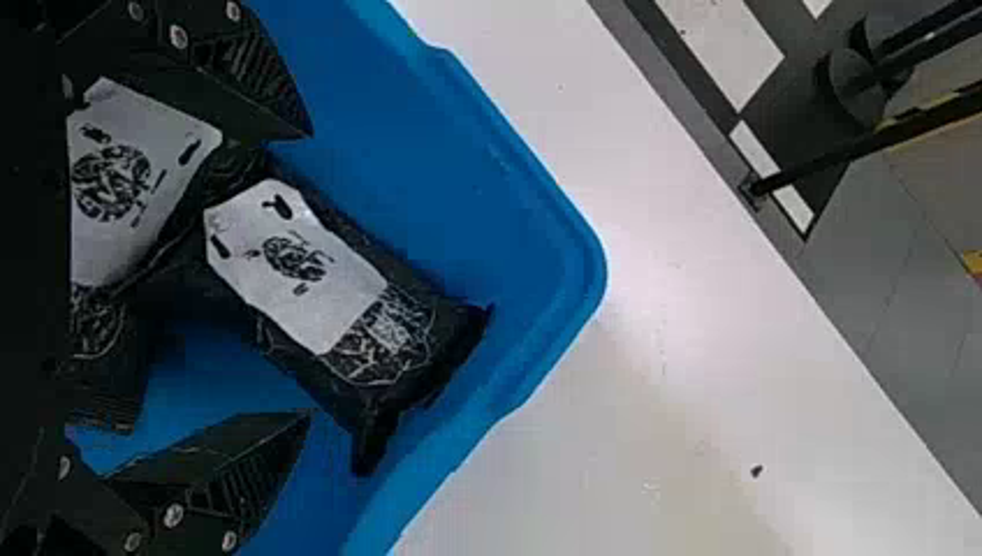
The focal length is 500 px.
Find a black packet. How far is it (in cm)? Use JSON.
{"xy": [404, 330], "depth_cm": 19.9}
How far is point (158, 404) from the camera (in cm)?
19.7
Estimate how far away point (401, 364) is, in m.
0.19
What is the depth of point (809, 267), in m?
1.60
